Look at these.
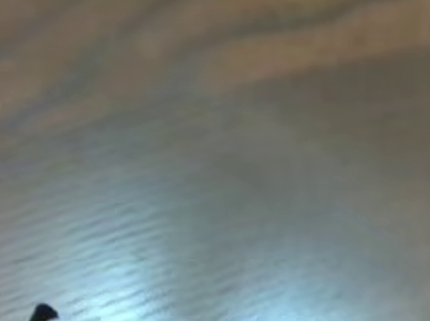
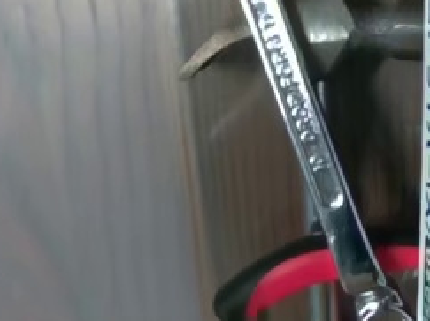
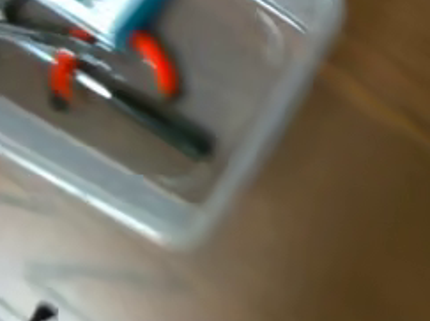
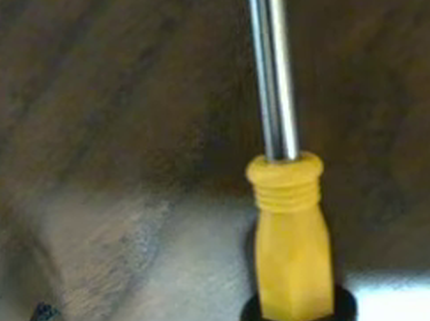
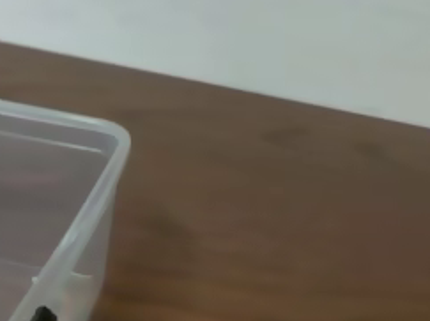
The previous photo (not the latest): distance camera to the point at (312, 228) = 8 cm.
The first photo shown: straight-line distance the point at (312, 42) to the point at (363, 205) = 7 cm.
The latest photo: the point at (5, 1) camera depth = 61 cm.
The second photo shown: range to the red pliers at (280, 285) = 16 cm.
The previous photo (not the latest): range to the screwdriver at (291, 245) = 8 cm.
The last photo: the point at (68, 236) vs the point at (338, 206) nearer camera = The point at (68, 236).
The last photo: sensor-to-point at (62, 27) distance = 62 cm.
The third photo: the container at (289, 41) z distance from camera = 44 cm.
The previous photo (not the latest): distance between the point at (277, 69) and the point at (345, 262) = 3 cm.
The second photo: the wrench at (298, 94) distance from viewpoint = 14 cm.
